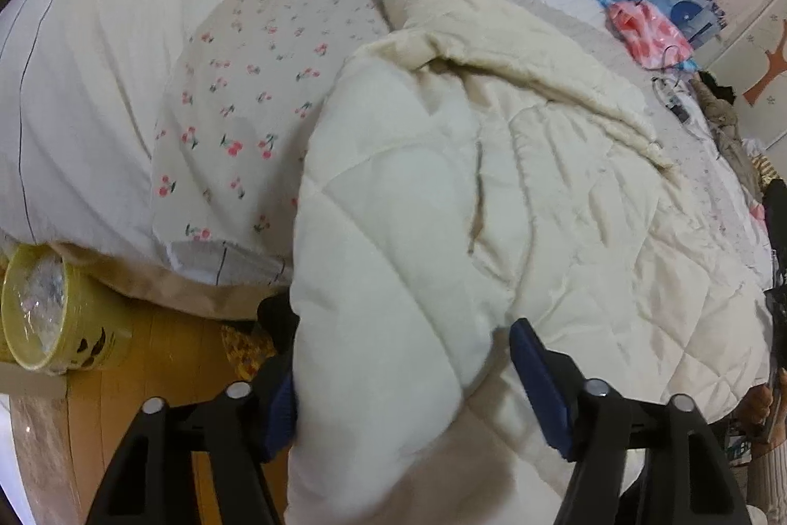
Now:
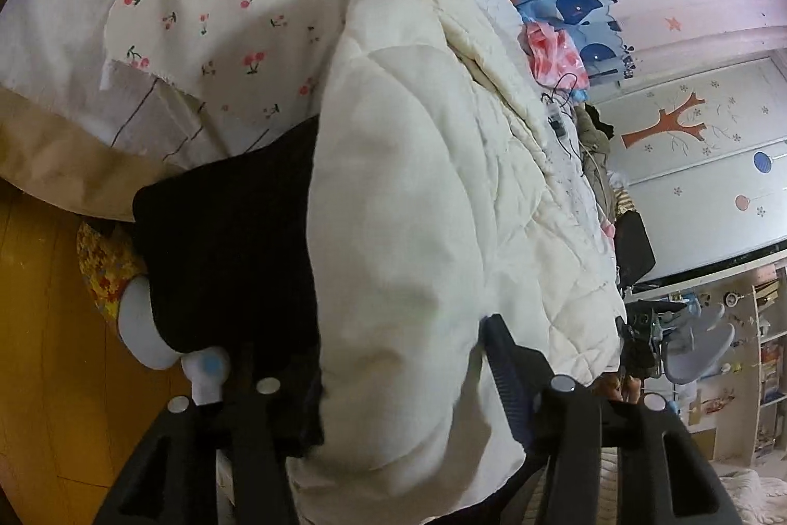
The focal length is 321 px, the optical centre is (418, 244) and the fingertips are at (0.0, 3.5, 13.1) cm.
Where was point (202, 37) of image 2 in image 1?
[242, 200]
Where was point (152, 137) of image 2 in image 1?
[248, 274]
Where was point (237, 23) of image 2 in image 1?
[269, 173]
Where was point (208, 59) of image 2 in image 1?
[257, 216]
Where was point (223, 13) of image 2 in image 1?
[252, 169]
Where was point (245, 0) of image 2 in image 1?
[265, 150]
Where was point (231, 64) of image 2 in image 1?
[281, 211]
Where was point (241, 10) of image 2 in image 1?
[266, 161]
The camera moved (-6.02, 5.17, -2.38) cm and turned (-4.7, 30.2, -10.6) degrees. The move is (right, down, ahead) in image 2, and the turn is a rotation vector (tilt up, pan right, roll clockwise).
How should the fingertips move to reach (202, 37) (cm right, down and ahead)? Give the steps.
Match in image 1: (242, 200)
Lens distortion: too large to triangulate
Depth ≈ 12.7 cm
Right of the camera ≈ -12.8 cm
Down from the camera ≈ -12.3 cm
Offset = (right, down, depth) - fingertips = (-12.8, -12.3, 12.7) - (0.0, 3.5, 13.1) = (-12.8, -15.8, -0.4) cm
Would the fingertips close on that exact spot? no
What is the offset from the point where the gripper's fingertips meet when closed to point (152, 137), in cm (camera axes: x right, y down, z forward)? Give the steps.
Match in image 1: (248, 274)
Lens distortion: too large to triangulate
Depth ≈ 16.9 cm
Right of the camera ≈ -20.1 cm
Down from the camera ≈ -8.1 cm
Offset = (right, down, depth) - fingertips = (-20.1, -8.1, 16.9) - (0.0, 3.5, 13.1) = (-20.1, -11.6, 3.8) cm
Would the fingertips close on that exact spot? no
